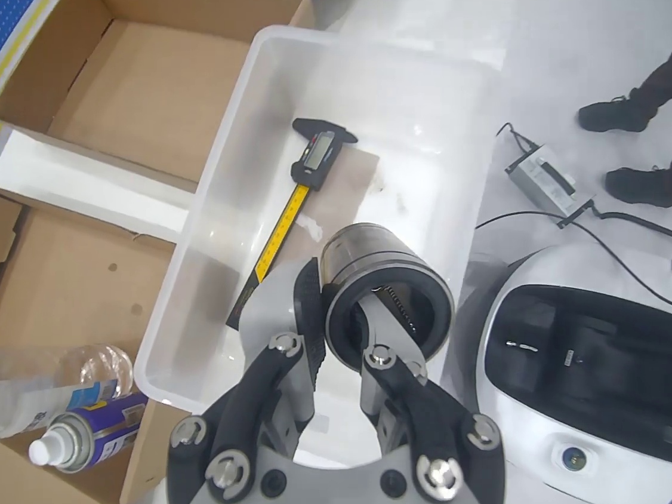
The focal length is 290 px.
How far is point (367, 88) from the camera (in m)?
0.244
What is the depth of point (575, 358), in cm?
66.3
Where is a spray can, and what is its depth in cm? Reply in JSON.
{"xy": [80, 438], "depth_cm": 18.7}
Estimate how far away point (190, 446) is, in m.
0.070
